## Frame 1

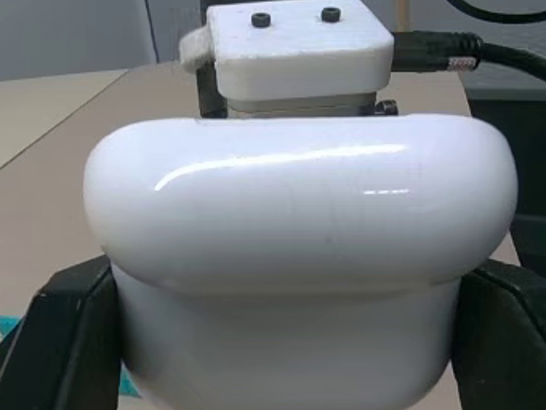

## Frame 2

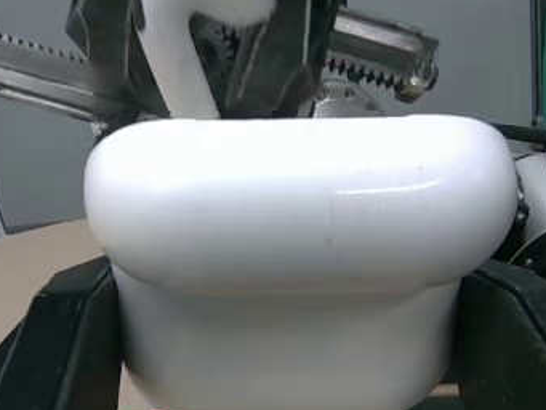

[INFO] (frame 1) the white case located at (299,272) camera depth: 3.0 inches.
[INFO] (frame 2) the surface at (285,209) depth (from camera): 2.8 inches.
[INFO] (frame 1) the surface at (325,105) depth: 5.4 inches.
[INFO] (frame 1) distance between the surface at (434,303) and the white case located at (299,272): 0.9 inches.
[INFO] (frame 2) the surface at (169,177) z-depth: 2.8 inches.
